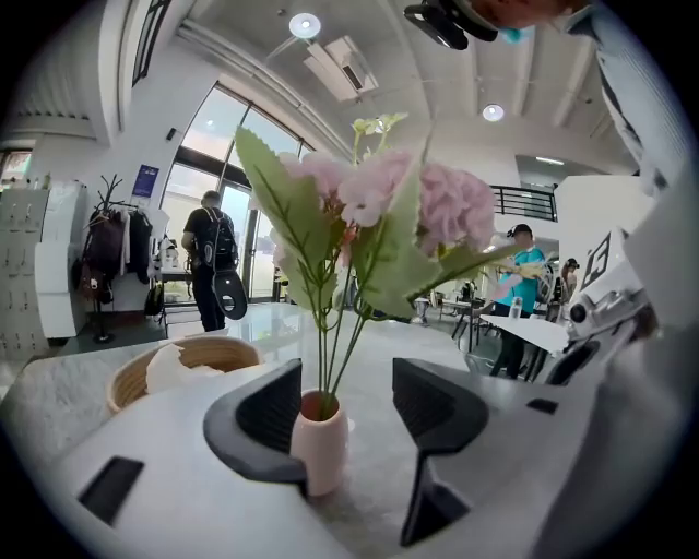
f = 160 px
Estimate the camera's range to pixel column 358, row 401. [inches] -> Its depth is about 10.4in.
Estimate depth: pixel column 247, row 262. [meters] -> Approximately 3.287m.
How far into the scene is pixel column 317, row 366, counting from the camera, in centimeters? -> 36.8cm from the camera.
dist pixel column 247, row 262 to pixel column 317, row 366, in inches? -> Straight line: 144.3in.
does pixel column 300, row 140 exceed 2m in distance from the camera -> yep
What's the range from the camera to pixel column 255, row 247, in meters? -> Maybe 3.399m.
